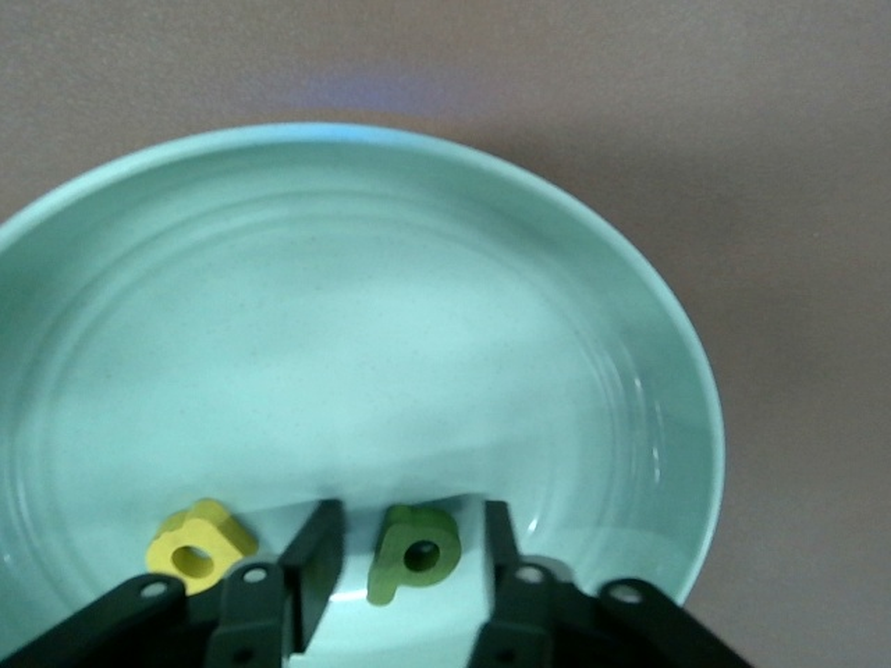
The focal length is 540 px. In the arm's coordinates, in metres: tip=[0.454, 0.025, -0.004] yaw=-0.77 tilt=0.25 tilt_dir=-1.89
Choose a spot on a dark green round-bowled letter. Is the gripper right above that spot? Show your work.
Dark green round-bowled letter: pixel (418, 557)
Spot straight below the gripper: (413, 532)
Error right in the image ≈ 0.001 m
Error up in the image ≈ -0.004 m
Image right, in the arm's axes = (cos(yaw), sin(yaw)) = (cos(-0.77), sin(-0.77)) = (0.718, -0.696)
Image up, in the arm's axes = (-sin(yaw), cos(yaw)) = (0.696, 0.718)
Move = error right × image right + error up × image up = 0.001 × (0.718, -0.696) + (-0.004) × (0.696, 0.718) = (-0.002, -0.004) m
Target = tip + move = (0.454, 0.025) + (-0.002, -0.004) = (0.452, 0.021) m
Distance to move = √((-0.002)² + (-0.004)²) = 0.004 m
Lined up (within 0.02 m)? 0.004 < 0.02, so yes
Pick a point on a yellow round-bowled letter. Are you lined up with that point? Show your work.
Yellow round-bowled letter: pixel (202, 543)
Spot straight below the gripper: (413, 532)
Error right in the image ≈ -0.059 m
Error up in the image ≈ 0.007 m, after correcting for the viewing angle (in raw pixels, the point is below the landing spot)
Image right, in the arm's axes = (cos(yaw), sin(yaw)) = (cos(-0.77), sin(-0.77)) = (0.718, -0.696)
Image up, in the arm's axes = (-sin(yaw), cos(yaw)) = (0.696, 0.718)
Move = error right × image right + error up × image up = -0.059 × (0.718, -0.696) + 0.007 × (0.696, 0.718) = (-0.037, 0.046) m
Target = tip + move = (0.454, 0.025) + (-0.037, 0.046) = (0.417, 0.071) m
Distance to move = √((-0.037)² + 0.046²) = 0.059 m
Lined up (within 0.02 m)? 0.059 ≥ 0.02, so no
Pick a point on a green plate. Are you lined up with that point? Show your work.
Green plate: pixel (348, 306)
Spot straight below the gripper: (413, 532)
Error right in the image ≈ -0.014 m
Error up in the image ≈ 0.074 m
Image right, in the arm's axes = (cos(yaw), sin(yaw)) = (cos(-0.77), sin(-0.77)) = (0.718, -0.696)
Image up, in the arm's axes = (-sin(yaw), cos(yaw)) = (0.696, 0.718)
Move = error right × image right + error up × image up = -0.014 × (0.718, -0.696) + 0.074 × (0.696, 0.718) = (0.041, 0.063) m
Target = tip + move = (0.454, 0.025) + (0.041, 0.063) = (0.495, 0.088) m
Distance to move = √(0.041² + 0.063²) = 0.075 m
Lined up (within 0.02 m)? 0.075 ≥ 0.02, so no
